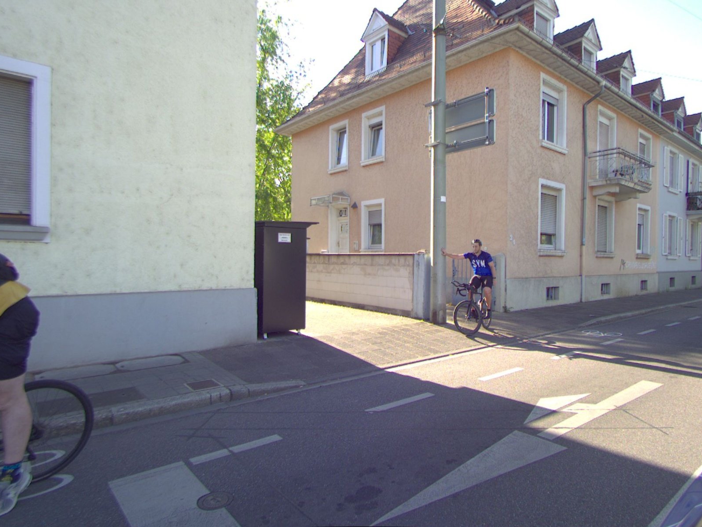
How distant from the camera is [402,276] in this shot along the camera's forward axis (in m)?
10.4

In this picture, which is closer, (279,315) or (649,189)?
(279,315)

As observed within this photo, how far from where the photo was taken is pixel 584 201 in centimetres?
1486

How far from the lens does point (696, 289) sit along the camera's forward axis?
2104 cm

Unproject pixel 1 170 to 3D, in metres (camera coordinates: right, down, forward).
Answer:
(-4.20, -1.07, 5.35)

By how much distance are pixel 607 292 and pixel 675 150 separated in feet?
36.1

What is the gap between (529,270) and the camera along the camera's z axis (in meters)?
12.7

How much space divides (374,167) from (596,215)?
8.22 metres

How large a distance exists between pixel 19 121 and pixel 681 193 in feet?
87.7

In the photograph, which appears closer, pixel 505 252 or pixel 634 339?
pixel 634 339

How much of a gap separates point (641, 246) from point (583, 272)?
19.1 feet

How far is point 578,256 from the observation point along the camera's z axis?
1465cm

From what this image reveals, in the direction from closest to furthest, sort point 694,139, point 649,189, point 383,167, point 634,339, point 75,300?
point 75,300 < point 634,339 < point 383,167 < point 649,189 < point 694,139

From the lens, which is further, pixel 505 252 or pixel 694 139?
pixel 694 139

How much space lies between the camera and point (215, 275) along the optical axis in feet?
22.6

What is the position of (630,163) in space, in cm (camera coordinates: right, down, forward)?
(969, -334, 1480)

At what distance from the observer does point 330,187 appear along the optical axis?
18.6m

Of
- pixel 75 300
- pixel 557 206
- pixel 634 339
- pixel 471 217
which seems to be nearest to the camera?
pixel 75 300

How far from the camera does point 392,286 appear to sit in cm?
1070

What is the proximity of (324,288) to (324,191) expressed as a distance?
6.99 meters

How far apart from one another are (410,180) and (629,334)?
8144 mm

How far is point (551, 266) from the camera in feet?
44.3

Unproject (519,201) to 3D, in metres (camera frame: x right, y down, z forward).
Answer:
(4.82, -1.70, 12.29)
